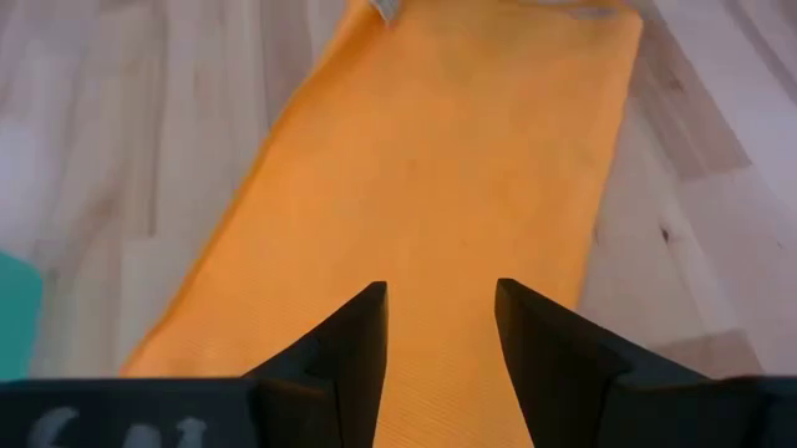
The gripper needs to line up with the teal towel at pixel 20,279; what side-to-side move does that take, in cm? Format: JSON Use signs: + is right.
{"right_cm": -22.8}

